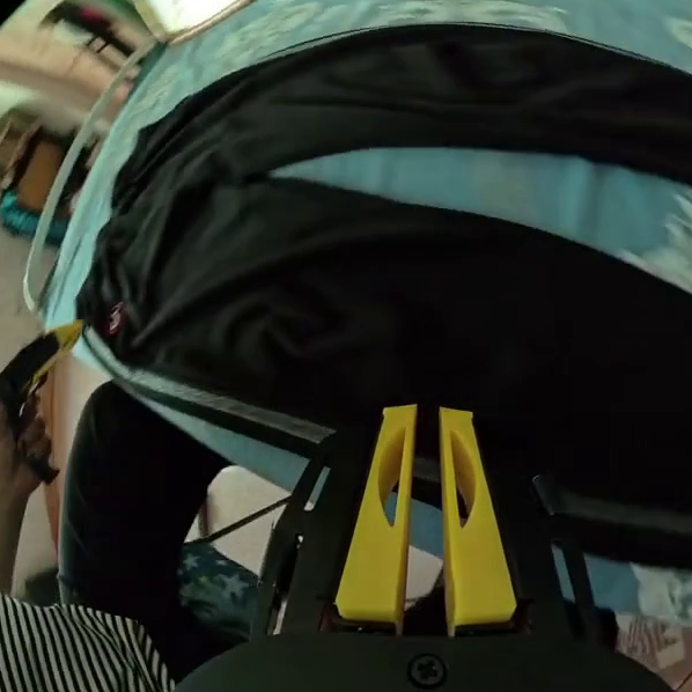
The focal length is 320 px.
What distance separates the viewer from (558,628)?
0.036 meters

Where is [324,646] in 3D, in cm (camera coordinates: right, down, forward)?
(-0.7, 4.9, 4.0)

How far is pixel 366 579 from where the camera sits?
57mm

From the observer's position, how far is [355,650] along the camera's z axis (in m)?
0.038

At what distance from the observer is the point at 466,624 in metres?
0.045

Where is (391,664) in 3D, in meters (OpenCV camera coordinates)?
(0.004, 0.049, 0.035)

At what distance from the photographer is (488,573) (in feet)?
0.172

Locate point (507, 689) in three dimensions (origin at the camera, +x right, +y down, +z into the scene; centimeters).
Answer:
(2.2, 5.1, 2.6)

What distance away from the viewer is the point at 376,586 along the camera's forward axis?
5.5 cm

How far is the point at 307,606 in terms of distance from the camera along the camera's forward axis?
5.3 centimetres

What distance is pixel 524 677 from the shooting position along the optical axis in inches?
1.06

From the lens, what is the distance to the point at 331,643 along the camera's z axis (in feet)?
0.131
